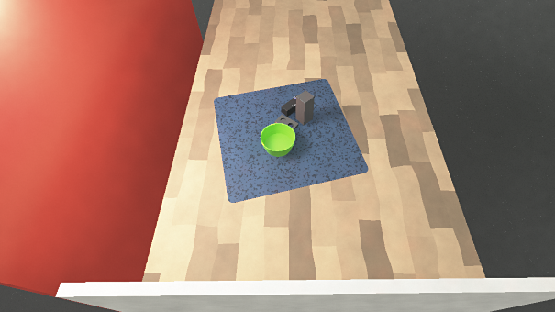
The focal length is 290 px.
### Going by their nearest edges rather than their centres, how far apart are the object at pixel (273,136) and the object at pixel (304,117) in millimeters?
60

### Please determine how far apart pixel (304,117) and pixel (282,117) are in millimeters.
80

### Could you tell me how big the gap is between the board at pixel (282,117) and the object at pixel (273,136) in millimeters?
20

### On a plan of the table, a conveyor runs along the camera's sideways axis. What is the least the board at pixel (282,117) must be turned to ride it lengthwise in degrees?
37

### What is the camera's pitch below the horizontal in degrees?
56

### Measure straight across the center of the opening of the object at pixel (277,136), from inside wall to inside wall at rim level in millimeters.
97

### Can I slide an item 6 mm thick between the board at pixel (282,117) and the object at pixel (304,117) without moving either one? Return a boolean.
True

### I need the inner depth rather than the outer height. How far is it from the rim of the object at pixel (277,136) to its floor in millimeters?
36

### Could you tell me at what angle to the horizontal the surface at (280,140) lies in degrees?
0

